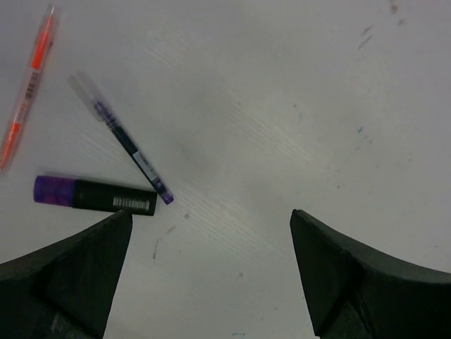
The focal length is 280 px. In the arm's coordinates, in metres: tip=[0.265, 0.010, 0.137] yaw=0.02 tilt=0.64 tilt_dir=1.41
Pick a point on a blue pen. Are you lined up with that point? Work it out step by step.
Blue pen: at (80, 81)
Where the gripper would land if lowered vertically: (202, 169)
Offset right in the image ≈ -0.106 m
Offset up in the image ≈ 0.081 m
Image right, in the arm's axes = (cos(yaw), sin(yaw)) = (cos(0.02), sin(0.02)) = (1.000, 0.020)
Image up, in the arm's axes = (-sin(yaw), cos(yaw)) = (-0.020, 1.000)
Move = offset right × image right + offset up × image up = -0.106 × (1.000, 0.020) + 0.081 × (-0.020, 1.000) = (-0.108, 0.079) m
Target = tip + move = (0.265, 0.010) + (-0.108, 0.079) = (0.157, 0.089) m
Distance to move = √((-0.108)² + 0.079²) = 0.134 m
Lined up (within 0.02 m)? 0.134 ≥ 0.02, so no
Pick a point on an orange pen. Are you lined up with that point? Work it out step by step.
Orange pen: at (47, 30)
Where the gripper would land if lowered vertically: (202, 169)
Offset right in the image ≈ -0.128 m
Offset up in the image ≈ 0.122 m
Image right, in the arm's axes = (cos(yaw), sin(yaw)) = (cos(0.02), sin(0.02)) = (1.000, 0.020)
Image up, in the arm's axes = (-sin(yaw), cos(yaw)) = (-0.020, 1.000)
Move = offset right × image right + offset up × image up = -0.128 × (1.000, 0.020) + 0.122 × (-0.020, 1.000) = (-0.130, 0.119) m
Target = tip + move = (0.265, 0.010) + (-0.130, 0.119) = (0.135, 0.129) m
Distance to move = √((-0.130)² + 0.119²) = 0.176 m
Lined up (within 0.02 m)? 0.176 ≥ 0.02, so no
